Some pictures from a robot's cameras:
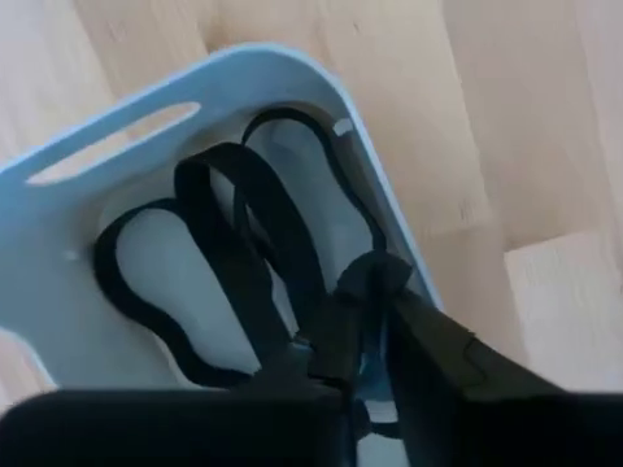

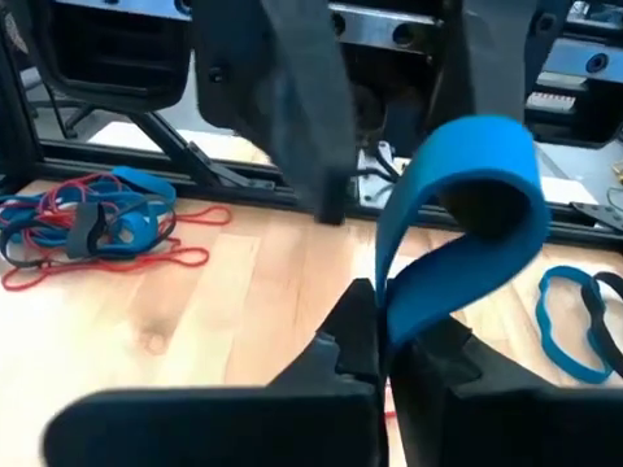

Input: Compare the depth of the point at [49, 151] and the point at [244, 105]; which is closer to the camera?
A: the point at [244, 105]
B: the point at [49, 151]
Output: A
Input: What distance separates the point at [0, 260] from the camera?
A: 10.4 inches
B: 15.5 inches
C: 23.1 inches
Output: B
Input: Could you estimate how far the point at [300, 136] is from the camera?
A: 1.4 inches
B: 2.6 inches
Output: B
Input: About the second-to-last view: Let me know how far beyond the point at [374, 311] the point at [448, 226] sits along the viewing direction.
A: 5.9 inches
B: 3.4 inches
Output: B
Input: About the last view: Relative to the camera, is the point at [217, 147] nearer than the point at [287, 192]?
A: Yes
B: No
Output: B
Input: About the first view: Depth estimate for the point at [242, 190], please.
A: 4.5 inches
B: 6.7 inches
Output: B
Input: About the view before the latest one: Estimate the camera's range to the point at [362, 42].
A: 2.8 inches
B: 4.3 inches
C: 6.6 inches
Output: C
